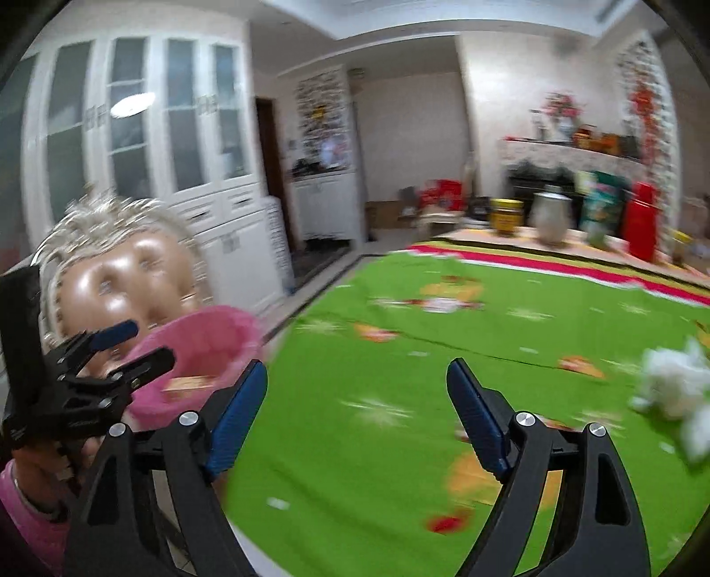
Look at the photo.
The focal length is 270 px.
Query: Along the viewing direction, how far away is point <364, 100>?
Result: It's roughly 347.3 cm from the lens.
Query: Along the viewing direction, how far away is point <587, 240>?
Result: It's roughly 61.7 cm from the lens.
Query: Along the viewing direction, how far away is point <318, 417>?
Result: It's roughly 25.7 cm from the lens.
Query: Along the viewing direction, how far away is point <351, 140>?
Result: It's roughly 307.3 cm from the lens.
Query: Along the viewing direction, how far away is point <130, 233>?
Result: It's roughly 47.7 cm from the lens.
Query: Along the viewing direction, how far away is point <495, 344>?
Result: It's roughly 32.0 cm from the lens.
